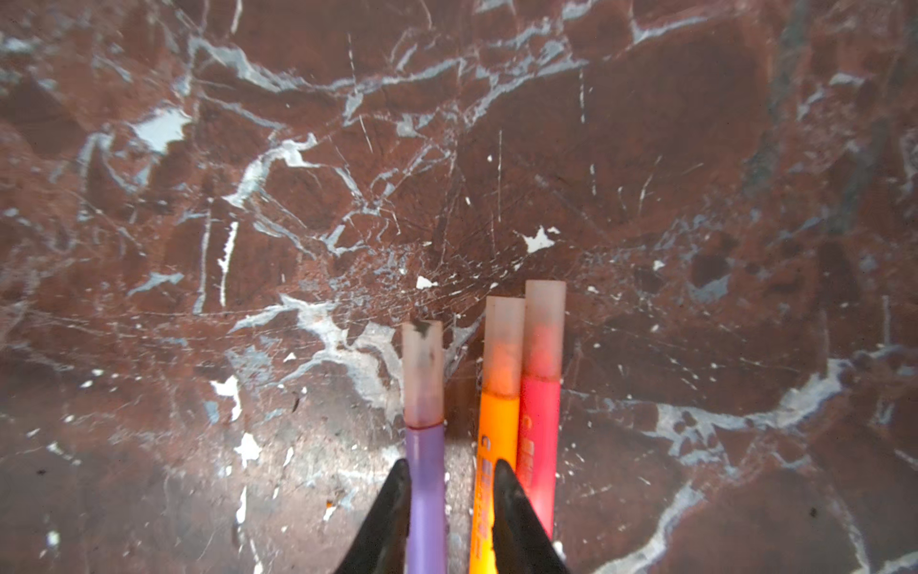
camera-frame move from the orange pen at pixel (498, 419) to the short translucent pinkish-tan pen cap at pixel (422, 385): 0.028 m left, 0.014 m up and 0.006 m back
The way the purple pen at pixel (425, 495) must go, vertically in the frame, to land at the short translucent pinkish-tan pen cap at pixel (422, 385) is up.
